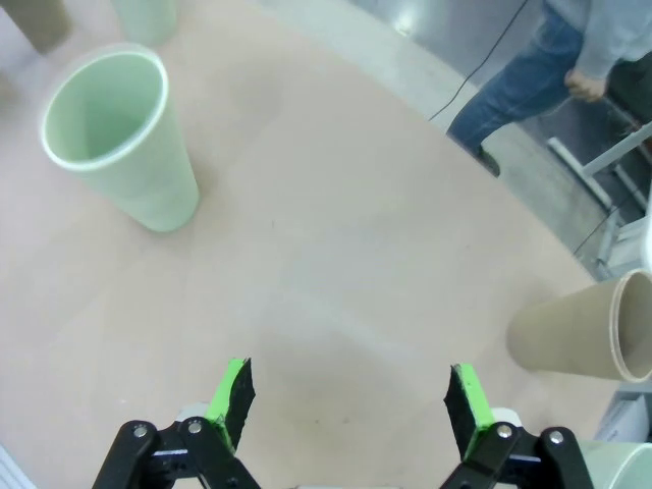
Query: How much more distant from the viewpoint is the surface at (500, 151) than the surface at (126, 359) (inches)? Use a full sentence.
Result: Relative to the surface at (126, 359), the surface at (500, 151) is further back by 45.4 inches.
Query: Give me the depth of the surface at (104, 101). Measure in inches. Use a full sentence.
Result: From where the picture was taken, the surface at (104, 101) is about 8.1 inches away.
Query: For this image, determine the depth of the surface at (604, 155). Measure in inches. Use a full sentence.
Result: The z-distance from the camera to the surface at (604, 155) is 49.7 inches.
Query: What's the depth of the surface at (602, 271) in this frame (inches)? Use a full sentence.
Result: The camera is separated from the surface at (602, 271) by 55.1 inches.
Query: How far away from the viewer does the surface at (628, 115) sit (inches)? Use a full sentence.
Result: The camera is separated from the surface at (628, 115) by 44.5 inches.
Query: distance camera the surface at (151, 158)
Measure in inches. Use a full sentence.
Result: The depth at the surface at (151, 158) is 7.6 inches.
